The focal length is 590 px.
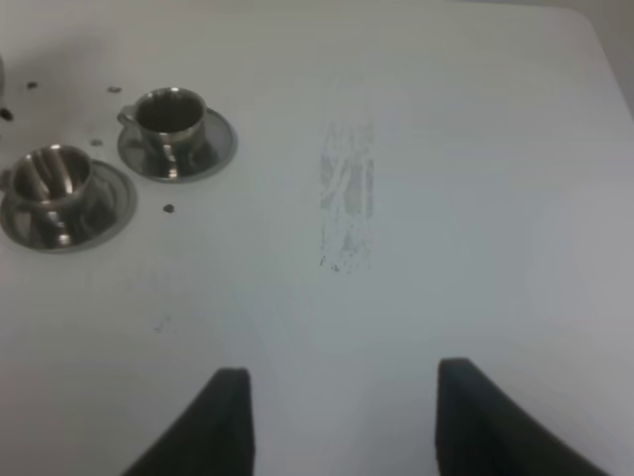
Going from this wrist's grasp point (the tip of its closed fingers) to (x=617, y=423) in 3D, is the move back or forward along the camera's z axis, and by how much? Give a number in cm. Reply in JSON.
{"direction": "back", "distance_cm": 2.2}

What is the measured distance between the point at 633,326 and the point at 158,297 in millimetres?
328

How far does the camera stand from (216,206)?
0.47 m

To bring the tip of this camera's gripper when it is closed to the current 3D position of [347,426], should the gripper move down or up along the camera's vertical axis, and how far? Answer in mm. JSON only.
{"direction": "down", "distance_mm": 81}

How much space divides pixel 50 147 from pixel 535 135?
405 mm

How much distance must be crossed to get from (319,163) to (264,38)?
7.54 inches

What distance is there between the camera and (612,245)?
1.507 ft

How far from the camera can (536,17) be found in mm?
665

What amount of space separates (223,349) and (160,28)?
15.16 inches

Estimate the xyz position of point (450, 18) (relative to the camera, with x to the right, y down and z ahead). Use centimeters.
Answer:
(14.8, -24.4, 65.7)

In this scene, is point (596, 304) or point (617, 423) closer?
point (617, 423)

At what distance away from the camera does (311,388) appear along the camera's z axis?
1.233 ft

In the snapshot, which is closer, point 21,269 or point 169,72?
point 21,269

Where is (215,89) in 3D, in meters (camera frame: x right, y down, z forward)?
(-0.093, -0.143, 0.563)

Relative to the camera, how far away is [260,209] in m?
0.47

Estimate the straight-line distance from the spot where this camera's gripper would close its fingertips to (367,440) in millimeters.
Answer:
253

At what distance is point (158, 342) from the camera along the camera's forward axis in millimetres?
393

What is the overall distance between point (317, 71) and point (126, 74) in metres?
0.18

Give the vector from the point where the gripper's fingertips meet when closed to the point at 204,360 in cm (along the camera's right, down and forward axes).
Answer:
(-7.6, 4.6, 26.6)

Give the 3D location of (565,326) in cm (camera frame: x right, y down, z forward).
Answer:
(17.1, 5.8, 41.2)

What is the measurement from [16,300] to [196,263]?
0.12 meters

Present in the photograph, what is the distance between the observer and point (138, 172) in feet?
1.58

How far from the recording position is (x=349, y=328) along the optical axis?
0.40m

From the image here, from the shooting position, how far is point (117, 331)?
15.63 inches

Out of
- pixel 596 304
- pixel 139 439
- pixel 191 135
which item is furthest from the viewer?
pixel 191 135

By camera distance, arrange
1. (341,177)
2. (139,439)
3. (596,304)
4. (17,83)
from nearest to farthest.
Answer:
(139,439) < (596,304) < (341,177) < (17,83)

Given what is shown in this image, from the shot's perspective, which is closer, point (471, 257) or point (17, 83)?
point (471, 257)
